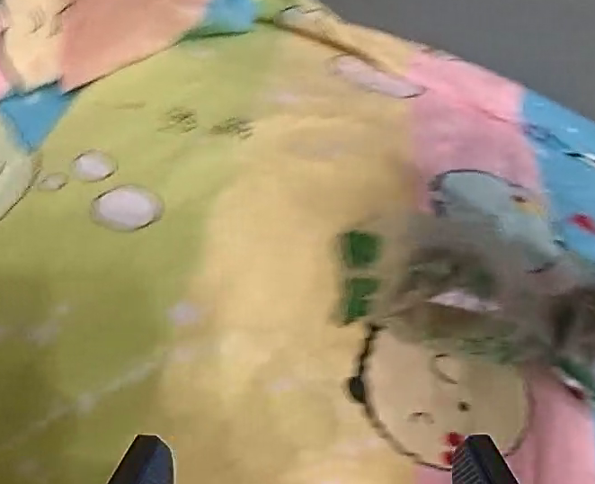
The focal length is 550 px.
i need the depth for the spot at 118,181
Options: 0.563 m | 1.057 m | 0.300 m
0.300 m
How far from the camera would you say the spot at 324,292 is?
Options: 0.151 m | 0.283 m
0.283 m
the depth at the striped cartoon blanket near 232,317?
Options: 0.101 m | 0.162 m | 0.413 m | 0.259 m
0.259 m
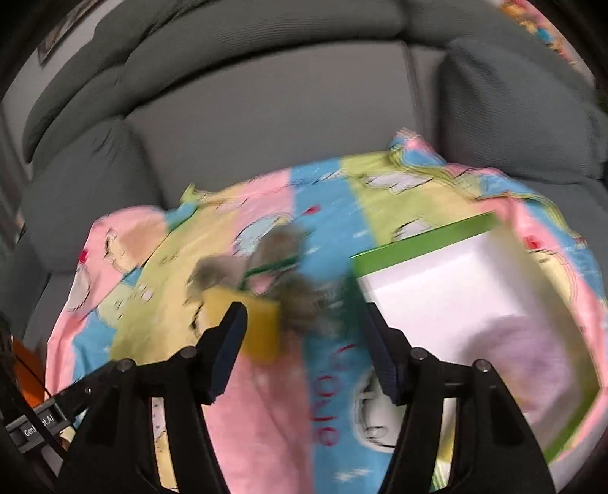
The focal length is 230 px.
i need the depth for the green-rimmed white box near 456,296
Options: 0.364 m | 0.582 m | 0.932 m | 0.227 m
0.227 m
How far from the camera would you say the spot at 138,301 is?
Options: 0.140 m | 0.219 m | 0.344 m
0.344 m
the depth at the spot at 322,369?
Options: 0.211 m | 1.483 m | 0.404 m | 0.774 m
0.211 m
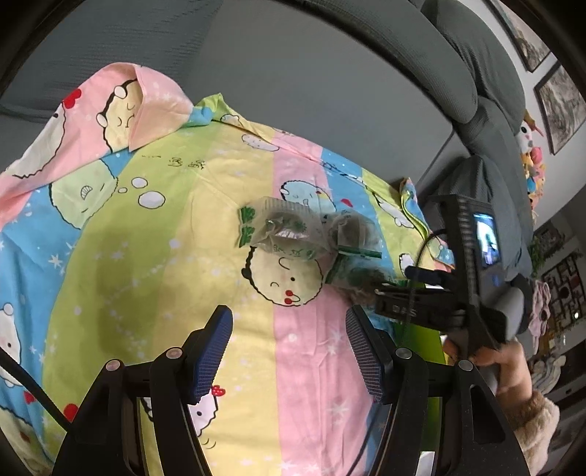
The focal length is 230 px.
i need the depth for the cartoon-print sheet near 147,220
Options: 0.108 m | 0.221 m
0.221 m
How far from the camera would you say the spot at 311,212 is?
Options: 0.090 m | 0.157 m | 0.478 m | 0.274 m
0.274 m
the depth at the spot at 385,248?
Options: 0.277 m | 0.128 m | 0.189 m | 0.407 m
0.407 m
